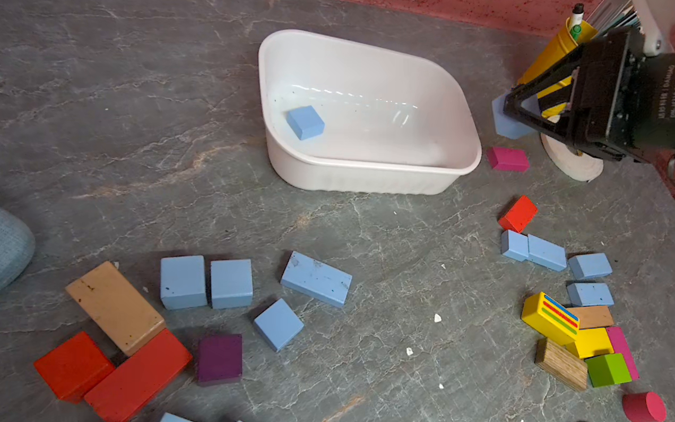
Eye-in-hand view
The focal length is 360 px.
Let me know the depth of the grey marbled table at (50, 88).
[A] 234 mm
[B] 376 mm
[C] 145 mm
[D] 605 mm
[B]
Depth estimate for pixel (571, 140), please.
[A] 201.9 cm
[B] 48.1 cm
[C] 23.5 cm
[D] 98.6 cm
[C]
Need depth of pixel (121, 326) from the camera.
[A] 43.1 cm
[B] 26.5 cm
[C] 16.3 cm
[B]
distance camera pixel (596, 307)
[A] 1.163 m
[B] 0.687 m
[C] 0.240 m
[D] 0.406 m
[D]
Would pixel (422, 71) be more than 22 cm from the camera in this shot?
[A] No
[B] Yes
[B]
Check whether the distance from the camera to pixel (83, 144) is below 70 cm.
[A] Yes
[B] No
[A]
